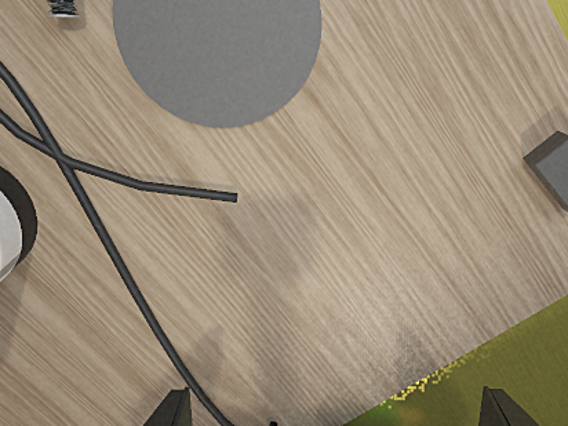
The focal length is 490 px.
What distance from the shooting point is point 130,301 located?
0.849 ft

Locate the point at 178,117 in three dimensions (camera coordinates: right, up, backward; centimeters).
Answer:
(-4.8, 4.3, -22.2)

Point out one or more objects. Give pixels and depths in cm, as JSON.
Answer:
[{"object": "coaster", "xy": [217, 18], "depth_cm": 20.1}, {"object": "block", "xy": [567, 174], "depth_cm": 21.8}]

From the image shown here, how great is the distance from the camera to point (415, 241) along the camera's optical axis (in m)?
0.246

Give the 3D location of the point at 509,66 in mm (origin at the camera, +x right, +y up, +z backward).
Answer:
(101, 65, -212)

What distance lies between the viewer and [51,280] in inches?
10.00

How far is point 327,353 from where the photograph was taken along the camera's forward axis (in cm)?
27.2

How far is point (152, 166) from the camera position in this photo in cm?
23.0

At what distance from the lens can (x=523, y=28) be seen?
20.6 cm

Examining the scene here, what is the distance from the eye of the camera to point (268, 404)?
0.934ft

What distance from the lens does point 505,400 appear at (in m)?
0.131
